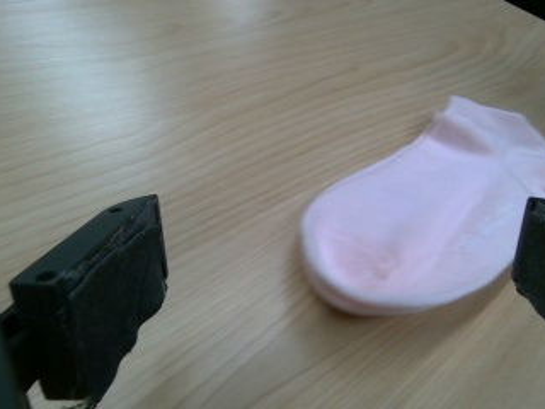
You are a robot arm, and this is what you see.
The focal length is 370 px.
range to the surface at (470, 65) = 11.9 inches
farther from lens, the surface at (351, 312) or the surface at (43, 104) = the surface at (43, 104)
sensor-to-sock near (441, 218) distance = 6.6 inches
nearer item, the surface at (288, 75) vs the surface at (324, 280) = the surface at (324, 280)
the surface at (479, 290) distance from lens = 6.0 inches
